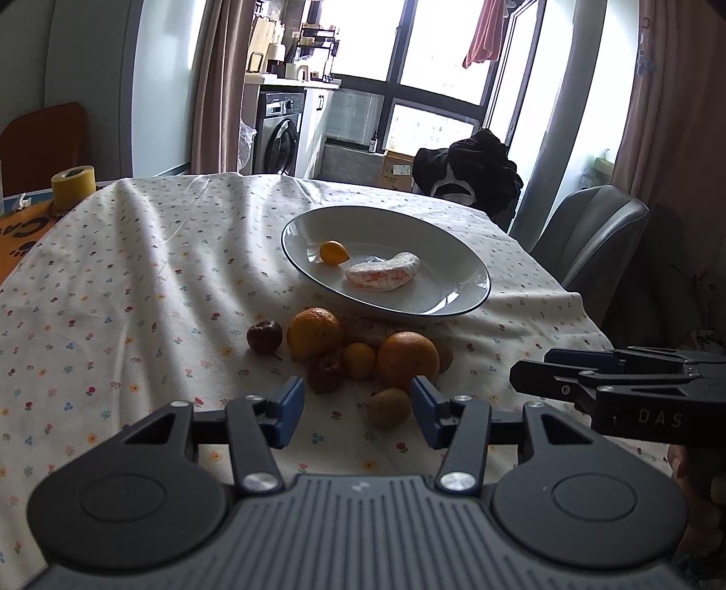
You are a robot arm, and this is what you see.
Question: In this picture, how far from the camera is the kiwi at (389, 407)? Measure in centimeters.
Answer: 20.0

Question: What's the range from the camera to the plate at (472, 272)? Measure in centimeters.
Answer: 33.9

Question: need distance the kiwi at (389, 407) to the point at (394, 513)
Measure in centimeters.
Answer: 15.2

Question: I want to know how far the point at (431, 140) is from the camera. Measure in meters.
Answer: 2.640

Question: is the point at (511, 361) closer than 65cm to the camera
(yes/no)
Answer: Yes.

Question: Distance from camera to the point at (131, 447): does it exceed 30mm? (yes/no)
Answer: Yes.

